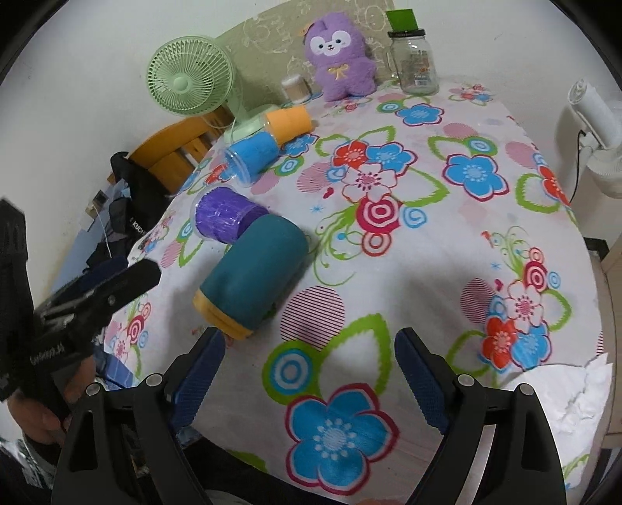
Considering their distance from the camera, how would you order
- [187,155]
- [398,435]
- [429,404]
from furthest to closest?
[187,155]
[398,435]
[429,404]

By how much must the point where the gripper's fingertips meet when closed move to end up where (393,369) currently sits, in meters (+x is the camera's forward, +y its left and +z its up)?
(0.025, -0.060, -0.039)

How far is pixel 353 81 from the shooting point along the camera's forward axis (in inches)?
15.17

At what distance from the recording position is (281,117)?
347mm

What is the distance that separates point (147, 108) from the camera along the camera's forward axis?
0.604 metres

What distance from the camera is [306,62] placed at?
44.6 centimetres

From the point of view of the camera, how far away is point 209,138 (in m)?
0.718

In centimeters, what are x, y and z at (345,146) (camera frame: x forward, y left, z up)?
(32.2, -5.3, 17.7)

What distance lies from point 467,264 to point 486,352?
0.075m

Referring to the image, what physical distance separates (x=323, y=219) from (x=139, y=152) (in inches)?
40.02

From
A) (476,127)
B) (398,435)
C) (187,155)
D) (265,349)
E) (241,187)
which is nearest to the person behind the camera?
(398,435)

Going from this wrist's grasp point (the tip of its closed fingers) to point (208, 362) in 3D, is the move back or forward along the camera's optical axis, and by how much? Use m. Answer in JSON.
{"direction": "back", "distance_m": 0.037}

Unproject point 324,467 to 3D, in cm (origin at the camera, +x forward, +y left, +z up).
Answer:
(13.0, -1.1, -14.9)

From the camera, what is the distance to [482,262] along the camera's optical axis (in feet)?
0.536

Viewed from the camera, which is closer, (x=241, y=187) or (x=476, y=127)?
(x=476, y=127)

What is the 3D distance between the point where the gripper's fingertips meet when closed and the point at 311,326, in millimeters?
71

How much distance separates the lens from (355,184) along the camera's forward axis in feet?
0.885

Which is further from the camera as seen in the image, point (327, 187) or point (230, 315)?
point (327, 187)

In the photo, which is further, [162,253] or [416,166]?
[162,253]

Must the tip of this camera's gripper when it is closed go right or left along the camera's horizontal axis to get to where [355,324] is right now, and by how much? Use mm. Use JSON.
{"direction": "right", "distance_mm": 36}

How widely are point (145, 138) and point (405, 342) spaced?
1141 mm

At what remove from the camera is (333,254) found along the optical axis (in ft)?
0.751

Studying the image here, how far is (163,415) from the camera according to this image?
54 millimetres

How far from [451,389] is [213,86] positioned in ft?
1.895

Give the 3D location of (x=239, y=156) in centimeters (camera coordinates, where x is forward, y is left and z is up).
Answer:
(31.5, 10.3, 16.0)

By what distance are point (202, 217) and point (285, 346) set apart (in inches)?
6.77

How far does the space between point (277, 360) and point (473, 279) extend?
17.8cm
